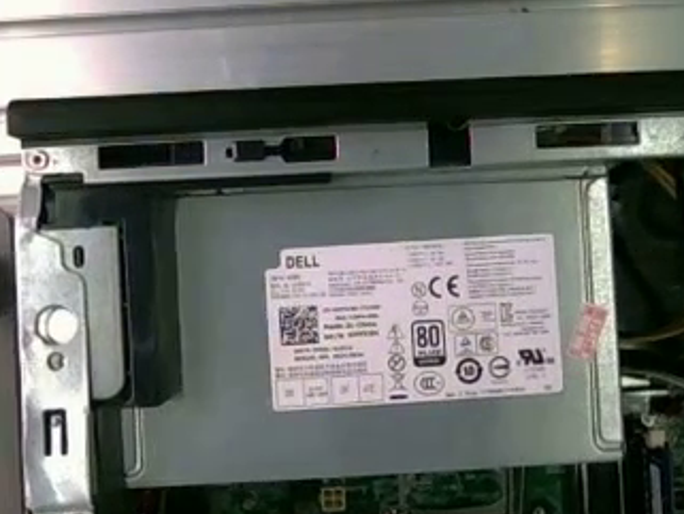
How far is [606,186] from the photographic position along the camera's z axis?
228mm

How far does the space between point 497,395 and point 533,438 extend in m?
0.015

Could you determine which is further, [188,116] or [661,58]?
[661,58]

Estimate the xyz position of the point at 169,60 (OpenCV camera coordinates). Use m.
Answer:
(-0.079, -0.090, 0.382)

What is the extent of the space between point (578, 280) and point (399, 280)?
48mm

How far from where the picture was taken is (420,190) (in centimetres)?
22.5

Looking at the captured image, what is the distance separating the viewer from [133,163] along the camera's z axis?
0.213 m

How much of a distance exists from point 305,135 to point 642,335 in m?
0.230

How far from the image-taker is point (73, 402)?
0.209m

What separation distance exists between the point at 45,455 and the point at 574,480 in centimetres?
24.2

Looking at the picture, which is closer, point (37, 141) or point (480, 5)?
point (37, 141)

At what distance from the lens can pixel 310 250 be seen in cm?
22.4

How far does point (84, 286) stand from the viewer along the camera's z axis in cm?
20.9

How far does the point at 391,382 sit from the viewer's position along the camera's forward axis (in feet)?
0.741

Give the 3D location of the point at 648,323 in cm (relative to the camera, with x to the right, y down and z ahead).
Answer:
(13.8, 3.0, 38.2)

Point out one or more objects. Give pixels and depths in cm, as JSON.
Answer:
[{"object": "power supply box", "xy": [371, 327], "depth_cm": 22.5}]

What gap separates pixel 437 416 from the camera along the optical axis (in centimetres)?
22.6
